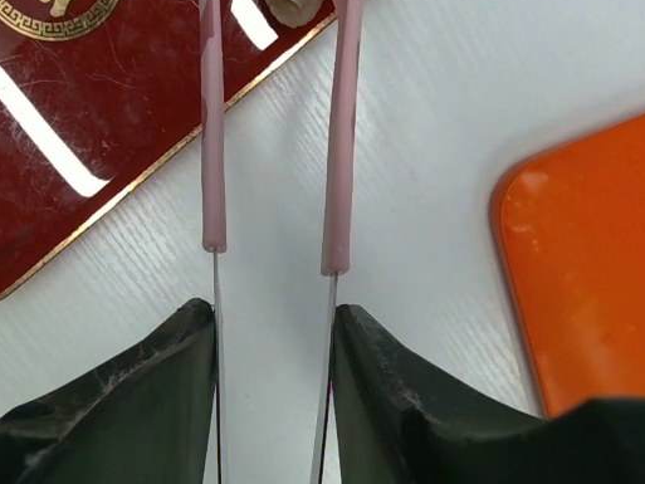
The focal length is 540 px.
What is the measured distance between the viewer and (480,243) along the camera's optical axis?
0.24 m

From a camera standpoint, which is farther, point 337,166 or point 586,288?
point 586,288

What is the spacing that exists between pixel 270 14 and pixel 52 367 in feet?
0.56

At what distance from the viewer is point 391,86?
0.22 meters

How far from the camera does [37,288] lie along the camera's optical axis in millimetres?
217

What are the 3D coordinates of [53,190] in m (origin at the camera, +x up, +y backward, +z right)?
(0.020, -0.206, -0.106)

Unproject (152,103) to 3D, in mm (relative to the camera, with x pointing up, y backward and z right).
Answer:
(53, -204, -65)

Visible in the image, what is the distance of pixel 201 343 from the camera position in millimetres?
115

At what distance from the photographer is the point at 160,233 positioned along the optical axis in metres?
0.22

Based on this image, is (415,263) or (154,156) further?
(415,263)

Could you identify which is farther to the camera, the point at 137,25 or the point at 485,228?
the point at 485,228

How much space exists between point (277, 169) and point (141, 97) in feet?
0.19

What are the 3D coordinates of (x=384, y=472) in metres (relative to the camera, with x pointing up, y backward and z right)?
(-0.032, -0.076, 0.008)

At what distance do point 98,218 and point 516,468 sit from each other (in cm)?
18.5

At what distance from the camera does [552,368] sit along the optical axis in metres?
0.25

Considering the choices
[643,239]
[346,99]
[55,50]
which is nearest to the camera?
[346,99]

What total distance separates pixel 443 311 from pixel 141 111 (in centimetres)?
15.1

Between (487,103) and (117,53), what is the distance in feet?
0.48

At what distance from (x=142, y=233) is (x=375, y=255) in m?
0.10

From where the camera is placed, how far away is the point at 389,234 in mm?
230

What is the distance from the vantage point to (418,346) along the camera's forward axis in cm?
24.4

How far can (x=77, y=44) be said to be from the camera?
0.641ft

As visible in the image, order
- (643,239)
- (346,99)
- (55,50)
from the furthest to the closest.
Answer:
1. (643,239)
2. (55,50)
3. (346,99)
